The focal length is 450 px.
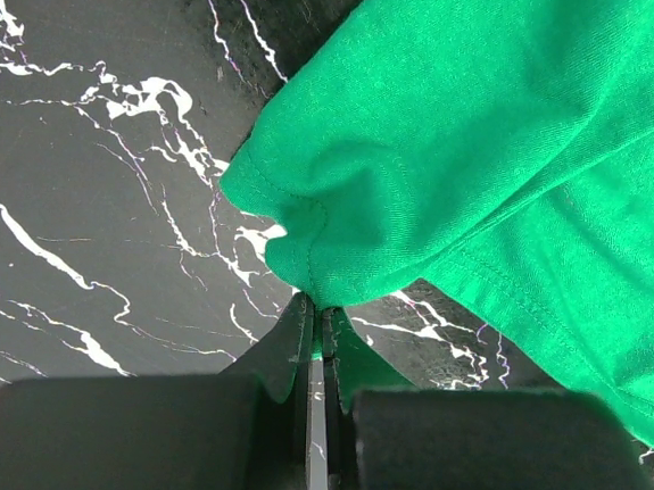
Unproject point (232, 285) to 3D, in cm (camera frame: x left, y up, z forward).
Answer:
(4.2, -1.8, 19.9)

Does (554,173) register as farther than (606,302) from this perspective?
No

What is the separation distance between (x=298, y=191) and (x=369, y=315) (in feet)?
0.247

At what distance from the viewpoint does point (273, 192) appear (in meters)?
0.160

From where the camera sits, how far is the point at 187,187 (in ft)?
0.564

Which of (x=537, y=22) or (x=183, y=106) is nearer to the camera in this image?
(x=537, y=22)

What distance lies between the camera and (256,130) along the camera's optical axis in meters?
0.150

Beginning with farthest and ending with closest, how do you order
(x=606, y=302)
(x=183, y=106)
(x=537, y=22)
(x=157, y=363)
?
(x=157, y=363) → (x=606, y=302) → (x=183, y=106) → (x=537, y=22)

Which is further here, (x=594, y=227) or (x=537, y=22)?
(x=594, y=227)

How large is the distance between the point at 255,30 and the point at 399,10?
45 millimetres

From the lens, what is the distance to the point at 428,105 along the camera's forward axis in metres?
0.146

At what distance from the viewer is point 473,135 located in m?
0.148

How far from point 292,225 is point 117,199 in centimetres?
7.3

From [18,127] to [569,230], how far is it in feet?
0.691

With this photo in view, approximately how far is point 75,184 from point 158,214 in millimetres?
34

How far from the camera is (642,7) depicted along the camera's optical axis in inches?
4.80

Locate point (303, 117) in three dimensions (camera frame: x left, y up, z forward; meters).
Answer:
(0.008, 0.042, 0.146)

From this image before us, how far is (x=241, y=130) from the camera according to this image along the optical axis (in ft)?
0.517

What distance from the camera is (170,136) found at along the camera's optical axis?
6.33 inches

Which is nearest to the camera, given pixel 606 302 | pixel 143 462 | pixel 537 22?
pixel 143 462

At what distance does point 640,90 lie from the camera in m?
0.138

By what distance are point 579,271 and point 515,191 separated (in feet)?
0.179

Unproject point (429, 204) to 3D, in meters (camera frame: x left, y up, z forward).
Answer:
(-0.035, 0.014, 0.152)
